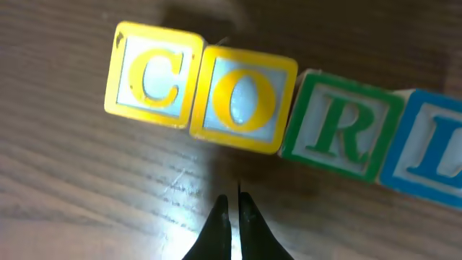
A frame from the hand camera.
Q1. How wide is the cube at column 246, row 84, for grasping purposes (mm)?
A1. 29 mm

